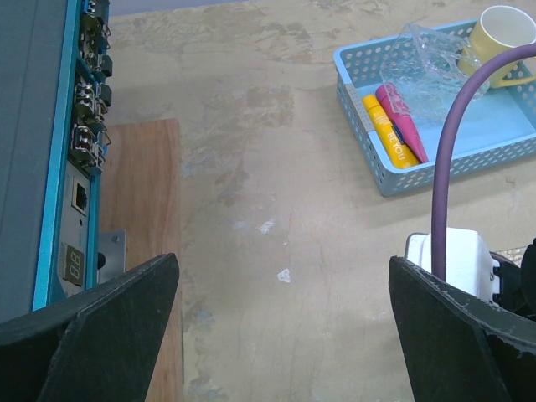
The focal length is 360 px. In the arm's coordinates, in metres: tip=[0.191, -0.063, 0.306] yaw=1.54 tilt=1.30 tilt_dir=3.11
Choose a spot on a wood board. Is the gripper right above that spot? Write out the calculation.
Wood board: at (141, 167)
Where the gripper would land: (296, 338)
Offset right in the image ≈ -0.217 m
Offset up in the image ≈ 0.221 m
Image right, in the arm's axes = (cos(yaw), sin(yaw)) = (cos(1.54), sin(1.54)) = (0.031, 1.000)
Image up, in the arm's axes = (-sin(yaw), cos(yaw)) = (-1.000, 0.031)
Move = offset right * image right + offset up * image up = -0.217 * (0.031, 1.000) + 0.221 * (-1.000, 0.031) = (-0.228, -0.210) m
Target = tip + move = (0.191, -0.063) + (-0.228, -0.210) = (-0.037, -0.273) m
Length of the move = sqrt((-0.228)^2 + (-0.210)^2) = 0.310 m
Lined up (within 0.02 m)? 0.310 >= 0.02, so no
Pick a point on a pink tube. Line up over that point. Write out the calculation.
Pink tube: at (403, 121)
Where the gripper would land: (296, 338)
Offset right in the image ≈ 0.151 m
Offset up in the image ≈ 0.286 m
Image right, in the arm's axes = (cos(yaw), sin(yaw)) = (cos(1.54), sin(1.54)) = (0.031, 1.000)
Image up, in the arm's axes = (-sin(yaw), cos(yaw)) = (-1.000, 0.031)
Move = offset right * image right + offset up * image up = 0.151 * (0.031, 1.000) + 0.286 * (-1.000, 0.031) = (-0.281, 0.160) m
Target = tip + move = (0.191, -0.063) + (-0.281, 0.160) = (-0.090, 0.097) m
Length of the move = sqrt((-0.281)^2 + 0.160^2) = 0.323 m
Lined up before the move (within 0.02 m)? 0.323 >= 0.02, so no
